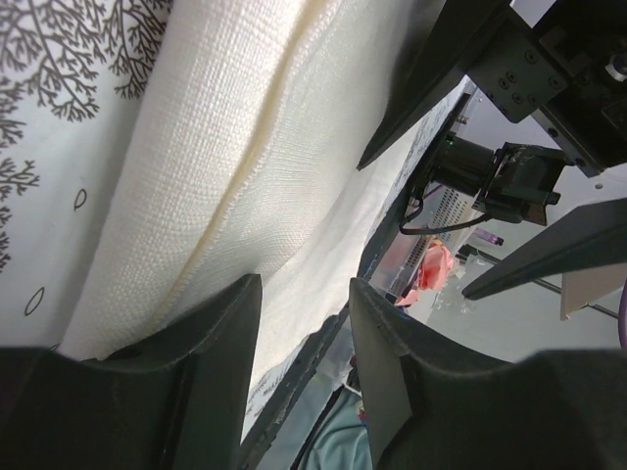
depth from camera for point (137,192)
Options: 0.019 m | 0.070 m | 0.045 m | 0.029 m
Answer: 0.070 m
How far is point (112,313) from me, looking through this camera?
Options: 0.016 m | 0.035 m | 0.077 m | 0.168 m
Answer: 0.077 m
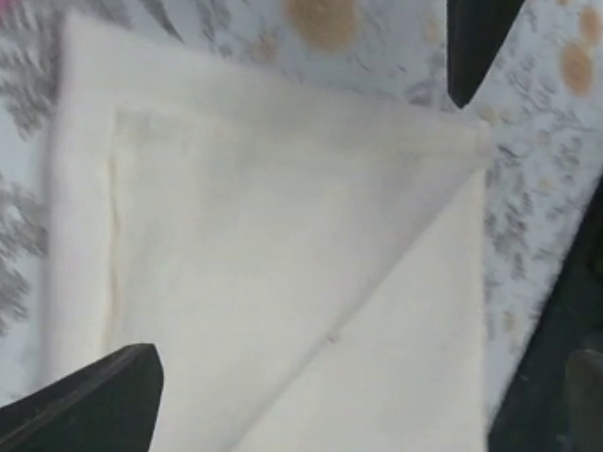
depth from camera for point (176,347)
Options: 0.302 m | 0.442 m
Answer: 0.302 m
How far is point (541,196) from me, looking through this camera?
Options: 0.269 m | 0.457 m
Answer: 0.457 m
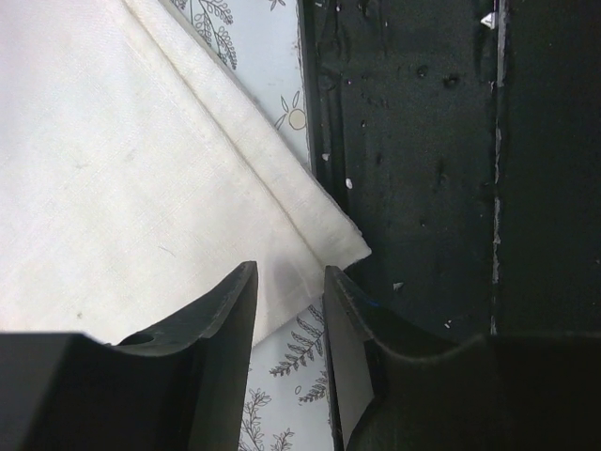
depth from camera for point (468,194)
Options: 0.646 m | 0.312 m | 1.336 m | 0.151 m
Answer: 0.151 m
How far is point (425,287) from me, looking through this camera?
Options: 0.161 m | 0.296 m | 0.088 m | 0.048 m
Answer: 0.161 m
